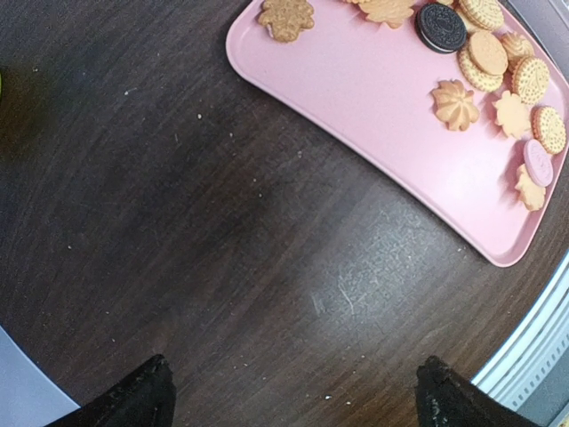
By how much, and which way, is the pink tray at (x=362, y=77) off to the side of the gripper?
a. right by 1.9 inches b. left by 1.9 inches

a. right by 1.9 inches

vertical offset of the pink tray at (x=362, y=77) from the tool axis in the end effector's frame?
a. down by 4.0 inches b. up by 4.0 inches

b. up by 4.0 inches

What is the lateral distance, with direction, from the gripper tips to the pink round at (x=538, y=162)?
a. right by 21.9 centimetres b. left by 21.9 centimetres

a. right by 21.9 centimetres

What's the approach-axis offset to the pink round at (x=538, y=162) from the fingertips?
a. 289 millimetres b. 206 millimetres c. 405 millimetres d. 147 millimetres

d. 147 millimetres

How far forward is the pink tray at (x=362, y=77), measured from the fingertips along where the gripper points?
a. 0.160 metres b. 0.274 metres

a. 0.160 metres

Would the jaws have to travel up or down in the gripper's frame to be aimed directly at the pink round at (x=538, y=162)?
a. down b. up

b. up

